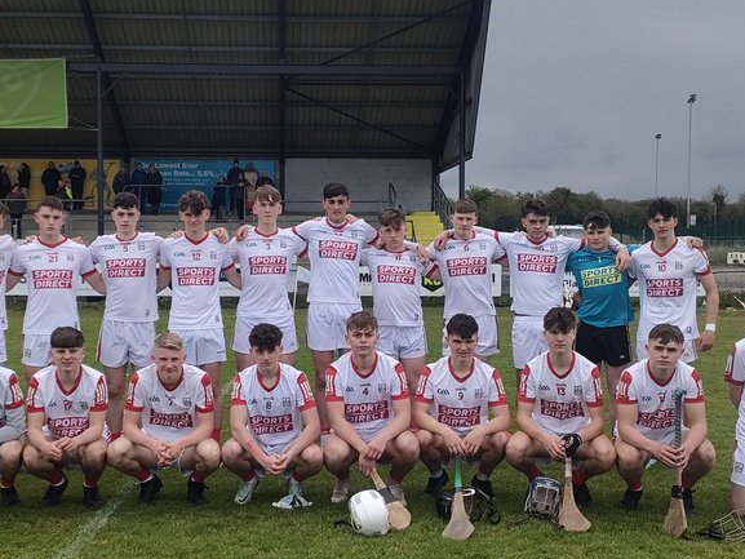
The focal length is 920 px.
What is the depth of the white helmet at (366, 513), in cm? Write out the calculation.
Edge pixels: (370, 489), (369, 537)
True size ≈ 28.7 cm
Size in the image = √((370 − 369)² + (537 − 489)²) = 48 px
Depth = focal length × true size / size in the image = 920 × 28.7 / 48 = 550.1 cm
